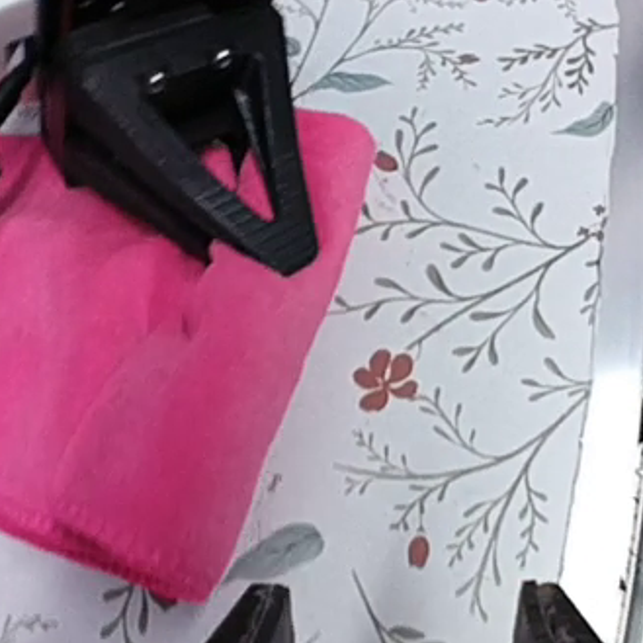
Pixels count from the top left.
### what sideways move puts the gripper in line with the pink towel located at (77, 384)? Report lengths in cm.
left: 9.0

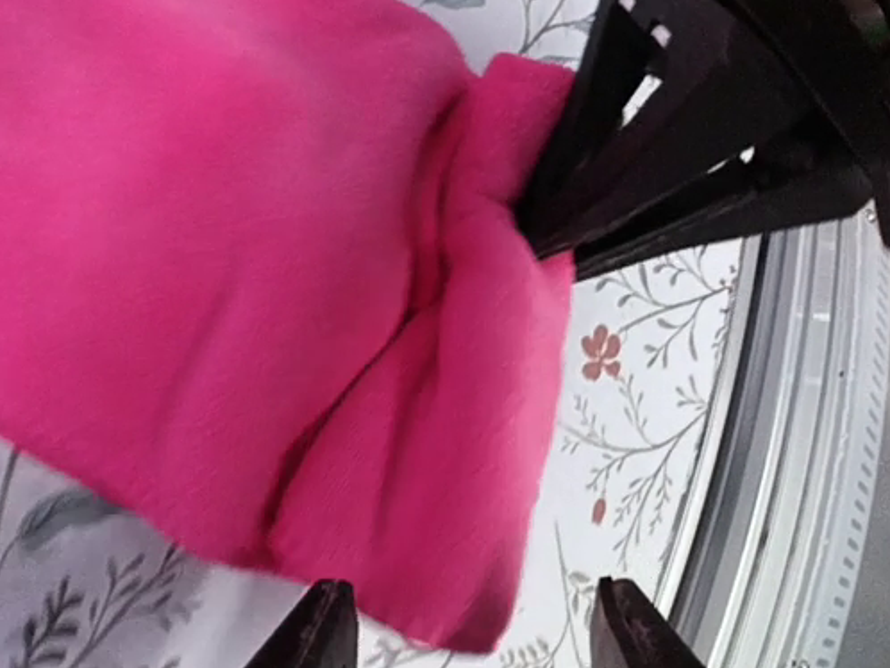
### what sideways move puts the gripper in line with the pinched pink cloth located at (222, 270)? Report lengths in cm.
left: 5.3

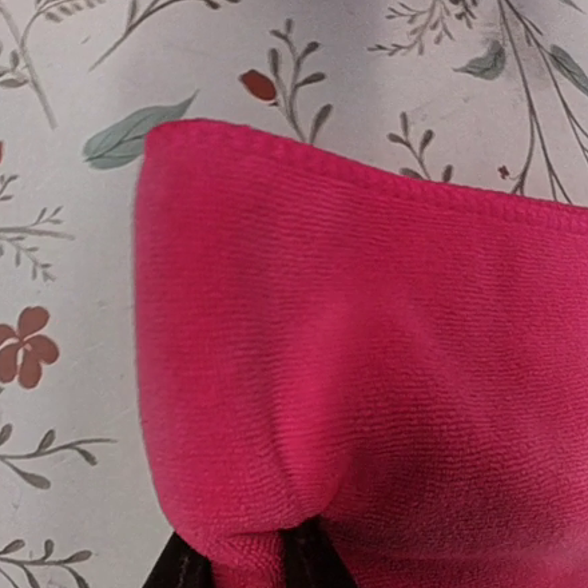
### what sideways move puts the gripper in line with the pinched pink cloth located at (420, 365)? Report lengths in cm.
right: 3.6

